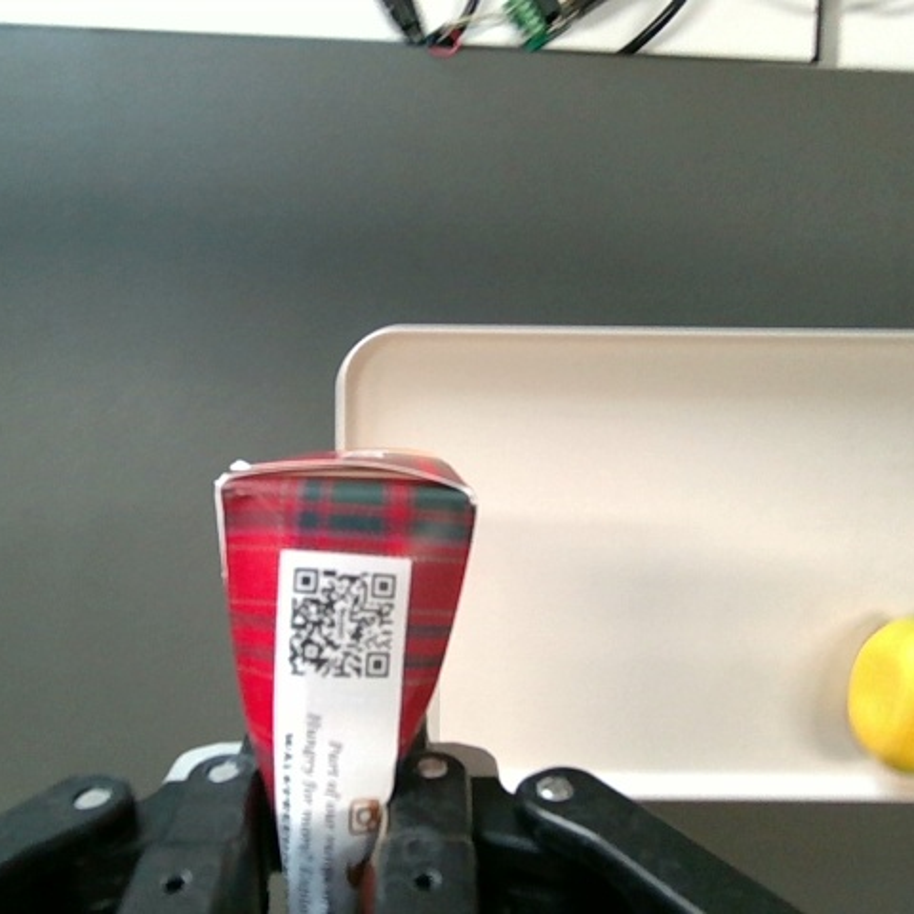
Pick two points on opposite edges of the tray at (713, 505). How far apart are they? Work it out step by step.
Actual span: about 26.8 cm
Edge pixels: (665, 799), (669, 330)
Span in pixels = sqrt((669 - 665)^2 + (799 - 330)^2) = 469 px
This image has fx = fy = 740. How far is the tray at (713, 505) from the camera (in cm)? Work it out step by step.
Depth = focal length * actual span / span in pixels = 740 * 26.8 / 469 = 42.3 cm
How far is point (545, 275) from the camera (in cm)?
42.2
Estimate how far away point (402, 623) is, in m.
0.110
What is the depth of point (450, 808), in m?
0.105
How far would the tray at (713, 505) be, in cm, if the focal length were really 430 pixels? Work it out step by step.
Depth = focal length * actual span / span in pixels = 430 * 26.8 / 469 = 24.6 cm
